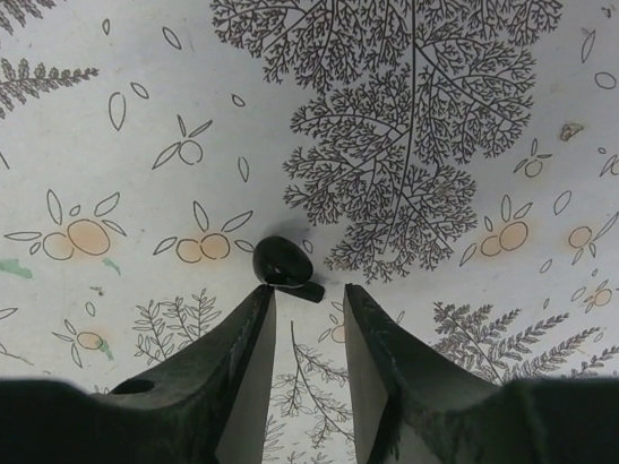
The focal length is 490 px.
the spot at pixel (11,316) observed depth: 0.157 m
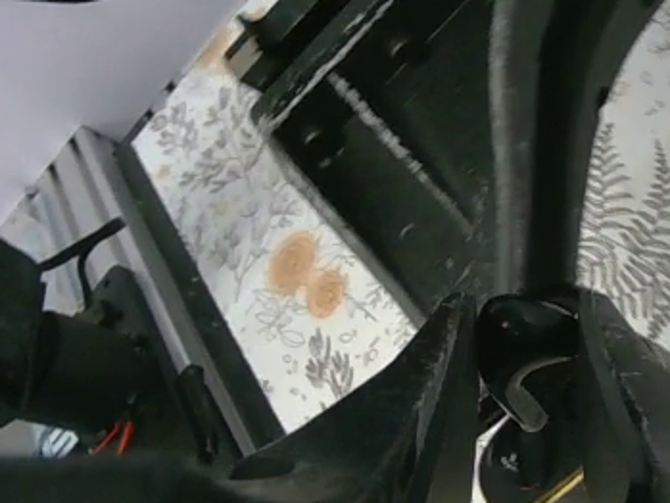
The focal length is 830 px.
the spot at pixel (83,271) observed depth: 0.608 m
